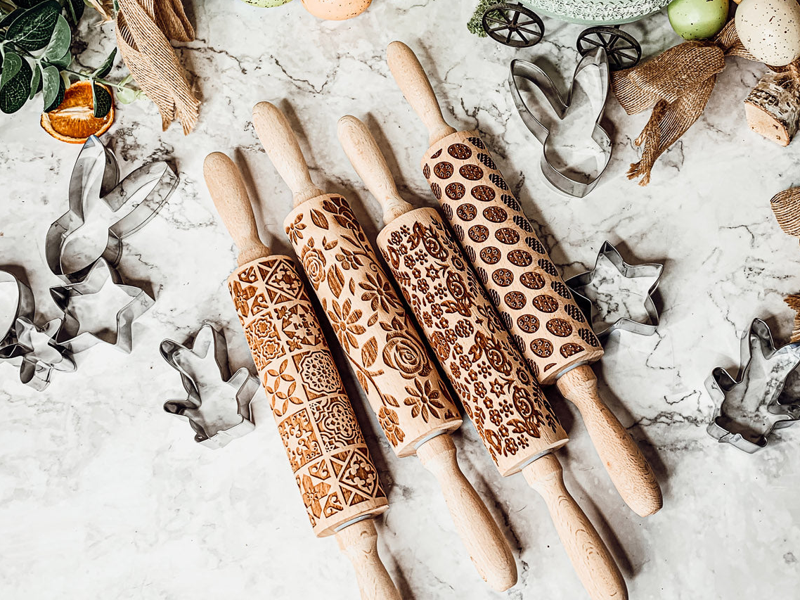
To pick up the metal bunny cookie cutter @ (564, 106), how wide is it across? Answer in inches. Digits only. 1.9
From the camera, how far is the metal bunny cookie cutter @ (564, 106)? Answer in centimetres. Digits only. 61.7
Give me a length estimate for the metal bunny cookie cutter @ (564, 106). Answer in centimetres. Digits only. 8.0
